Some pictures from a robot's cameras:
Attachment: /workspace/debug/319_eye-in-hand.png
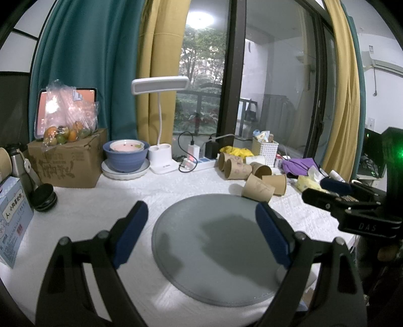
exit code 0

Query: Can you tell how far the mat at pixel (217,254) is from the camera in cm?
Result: 24.3 cm
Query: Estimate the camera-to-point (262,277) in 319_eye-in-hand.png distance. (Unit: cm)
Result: 19.3 cm
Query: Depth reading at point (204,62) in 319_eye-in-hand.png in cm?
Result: 60.8 cm
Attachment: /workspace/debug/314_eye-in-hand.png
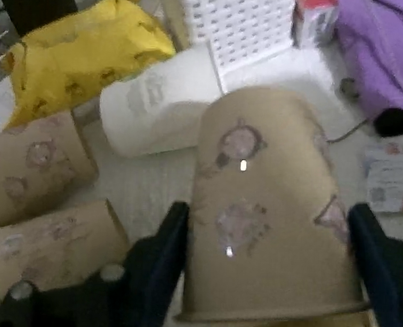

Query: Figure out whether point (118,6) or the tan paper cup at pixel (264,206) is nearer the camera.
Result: The tan paper cup at pixel (264,206)
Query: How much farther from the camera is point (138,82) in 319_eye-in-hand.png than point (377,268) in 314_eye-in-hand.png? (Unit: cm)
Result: 23.9 cm
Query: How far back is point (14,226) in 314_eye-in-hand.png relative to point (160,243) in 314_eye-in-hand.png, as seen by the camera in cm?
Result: 6.5 cm
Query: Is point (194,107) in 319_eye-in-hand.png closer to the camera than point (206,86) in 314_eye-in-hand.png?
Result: No
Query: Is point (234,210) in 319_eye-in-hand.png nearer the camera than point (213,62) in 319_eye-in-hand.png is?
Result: Yes
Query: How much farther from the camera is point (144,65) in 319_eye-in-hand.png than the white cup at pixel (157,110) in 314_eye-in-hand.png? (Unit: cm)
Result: 21.4 cm
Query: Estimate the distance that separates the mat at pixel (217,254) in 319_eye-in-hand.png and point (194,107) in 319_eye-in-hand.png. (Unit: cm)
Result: 61.7 cm
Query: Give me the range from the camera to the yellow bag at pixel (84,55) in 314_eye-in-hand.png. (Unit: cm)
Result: 21.3 cm
